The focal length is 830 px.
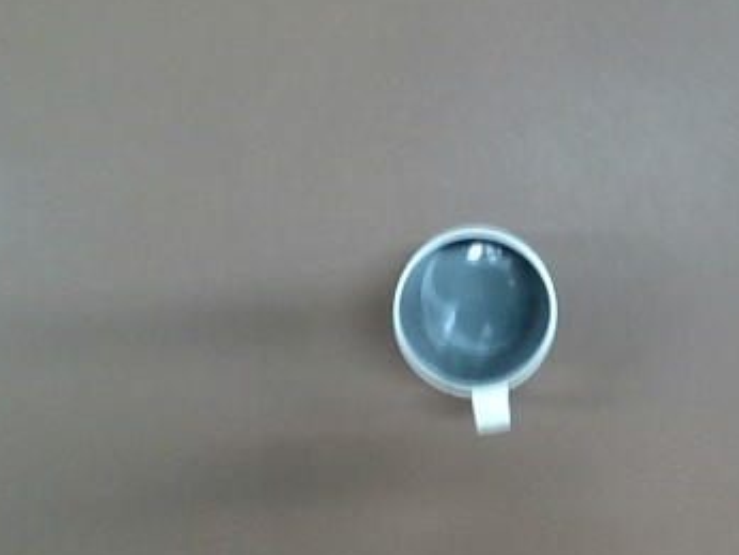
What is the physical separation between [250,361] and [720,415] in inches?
11.71

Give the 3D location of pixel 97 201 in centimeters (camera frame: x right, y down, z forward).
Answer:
(-16.4, -4.5, 54.3)

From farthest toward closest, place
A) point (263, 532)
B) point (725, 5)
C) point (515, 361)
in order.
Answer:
point (263, 532) → point (725, 5) → point (515, 361)

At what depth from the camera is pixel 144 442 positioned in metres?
0.550

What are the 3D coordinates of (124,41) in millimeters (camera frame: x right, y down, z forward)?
(-142, -138, 533)

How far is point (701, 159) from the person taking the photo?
480mm

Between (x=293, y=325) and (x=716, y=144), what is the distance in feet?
0.918

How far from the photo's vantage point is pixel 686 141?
48.1 centimetres

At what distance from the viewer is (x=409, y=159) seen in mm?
509

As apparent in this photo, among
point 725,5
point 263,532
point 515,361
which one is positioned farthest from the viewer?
point 263,532

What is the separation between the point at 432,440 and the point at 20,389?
0.266 metres

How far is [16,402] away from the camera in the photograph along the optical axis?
562 mm

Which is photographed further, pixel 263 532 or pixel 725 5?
pixel 263 532

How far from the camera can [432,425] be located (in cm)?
51.8

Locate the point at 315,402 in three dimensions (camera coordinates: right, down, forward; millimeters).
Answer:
(-34, 80, 529)

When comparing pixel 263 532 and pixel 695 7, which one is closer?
pixel 695 7

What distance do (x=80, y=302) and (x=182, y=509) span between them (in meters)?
0.147

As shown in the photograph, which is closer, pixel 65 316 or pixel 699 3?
pixel 699 3

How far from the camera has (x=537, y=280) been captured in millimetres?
449

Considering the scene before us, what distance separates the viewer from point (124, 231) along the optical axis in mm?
542

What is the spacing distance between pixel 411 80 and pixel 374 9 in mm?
45

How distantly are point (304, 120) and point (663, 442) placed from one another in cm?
29.6

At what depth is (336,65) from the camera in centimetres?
51.3
